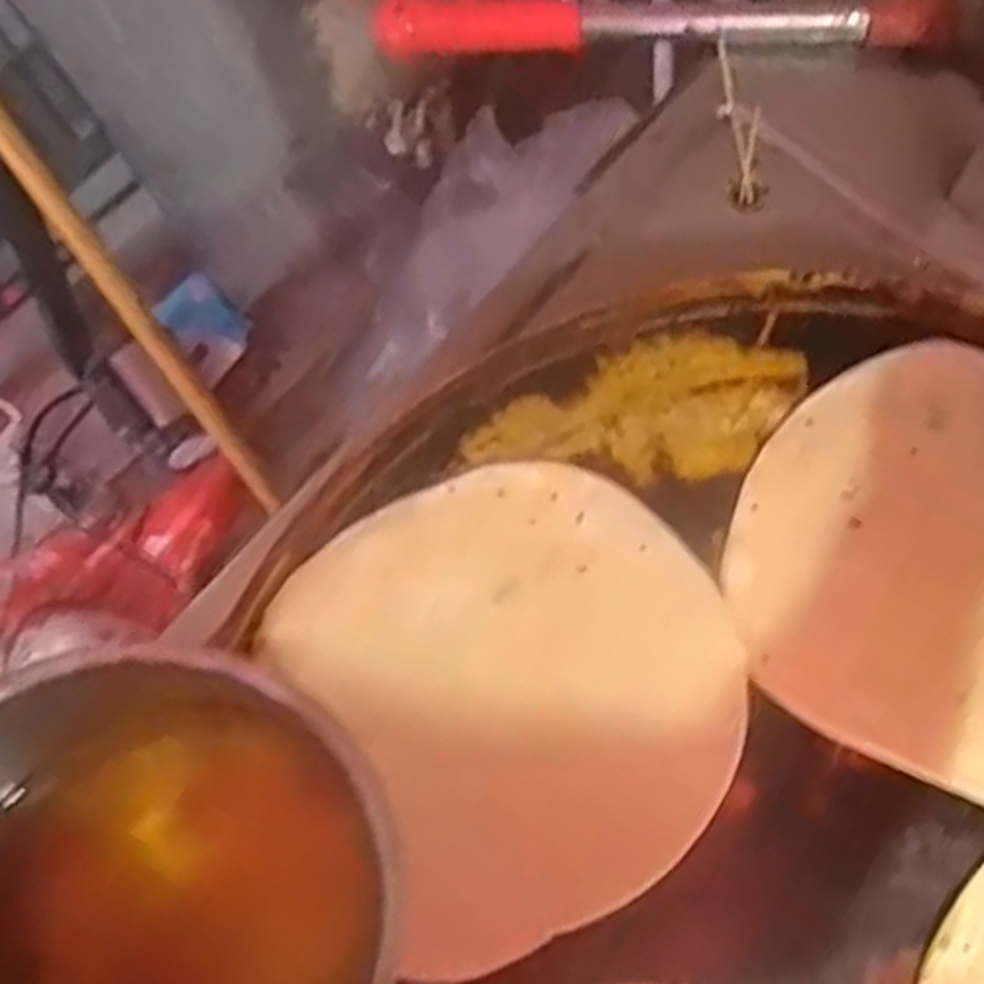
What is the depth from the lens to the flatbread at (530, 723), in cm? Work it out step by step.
Edge pixels: (425, 488), (618, 910)
Actual size across the line of sight ≈ 21.2 cm
Size in pixels = √((618 - 425)² + (910 - 488)²) = 464 px
Focal length ≈ 1110 px
Depth = focal length · actual size / size in pixels = 1110 · 21.2 / 464 = 50.7 cm
